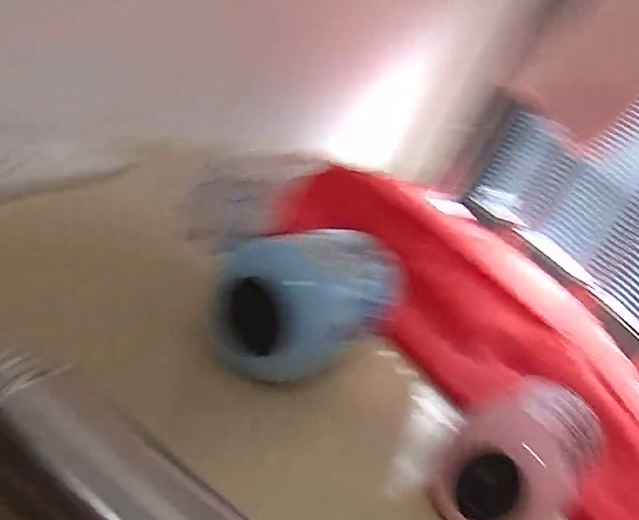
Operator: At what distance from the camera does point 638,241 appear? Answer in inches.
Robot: The depth is 30.2 in.
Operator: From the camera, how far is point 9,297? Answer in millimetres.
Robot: Close to 306 mm.
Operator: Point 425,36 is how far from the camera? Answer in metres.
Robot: 0.890 m or so.
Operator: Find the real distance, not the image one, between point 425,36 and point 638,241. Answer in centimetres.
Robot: They're about 41.7 cm apart.
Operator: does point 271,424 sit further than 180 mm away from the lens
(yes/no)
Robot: yes
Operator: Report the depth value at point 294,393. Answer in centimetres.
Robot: It's 35.2 cm away.
